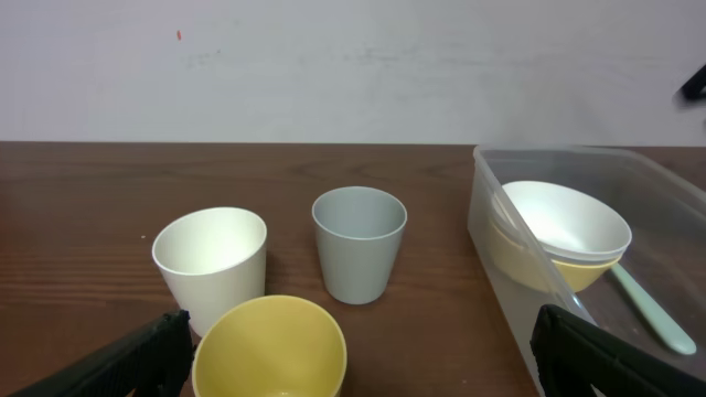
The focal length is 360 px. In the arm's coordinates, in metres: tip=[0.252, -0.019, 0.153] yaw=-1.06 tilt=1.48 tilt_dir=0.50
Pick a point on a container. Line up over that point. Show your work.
Container: at (658, 202)
Going straight down, the gripper lands: below the picture
Gap right in the picture ≈ 0.292 m
Gap up in the picture ≈ 0.220 m
Picture right, in the arm's axes = (cos(yaw), sin(yaw)) = (cos(-1.06), sin(-1.06)) = (0.489, -0.872)
Picture up, in the arm's axes = (-sin(yaw), cos(yaw)) = (0.872, 0.489)
Move = gap right · picture right + gap up · picture up = 0.292 · (0.489, -0.872) + 0.220 · (0.872, 0.489) = (0.335, -0.147) m
New position = tip + move = (0.252, -0.019) + (0.335, -0.147) = (0.587, -0.166) m
Length of the move = √(0.335² + (-0.147)²) = 0.366 m
Lined up before the move (within 0.02 m)? 0.366 ≥ 0.02, so no
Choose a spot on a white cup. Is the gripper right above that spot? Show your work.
White cup: at (359, 214)
Going straight down, the gripper lands: below the picture
Gap right in the picture ≈ 0.011 m
Gap up in the picture ≈ 0.209 m
Picture right, in the arm's axes = (cos(yaw), sin(yaw)) = (cos(-1.06), sin(-1.06)) = (0.489, -0.872)
Picture up, in the arm's axes = (-sin(yaw), cos(yaw)) = (0.872, 0.489)
Move = gap right · picture right + gap up · picture up = 0.011 · (0.489, -0.872) + 0.209 · (0.872, 0.489) = (0.188, 0.093) m
New position = tip + move = (0.252, -0.019) + (0.188, 0.093) = (0.440, 0.074) m
Length of the move = √(0.188² + 0.093²) = 0.210 m
Lined up (within 0.02 m)? 0.210 ≥ 0.02, so no
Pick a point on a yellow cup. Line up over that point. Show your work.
Yellow cup: at (270, 352)
Going straight down, the gripper lands: below the picture
Gap right in the picture ≈ -0.045 m
Gap up in the picture ≈ 0.079 m
Picture right, in the arm's axes = (cos(yaw), sin(yaw)) = (cos(-1.06), sin(-1.06)) = (0.489, -0.872)
Picture up, in the arm's axes = (-sin(yaw), cos(yaw)) = (0.872, 0.489)
Move = gap right · picture right + gap up · picture up = -0.045 · (0.489, -0.872) + 0.079 · (0.872, 0.489) = (0.047, 0.078) m
New position = tip + move = (0.252, -0.019) + (0.047, 0.078) = (0.299, 0.059) m
Length of the move = √(0.047² + 0.078²) = 0.091 m
Lined up before the move (within 0.02 m)? 0.091 ≥ 0.02, so no
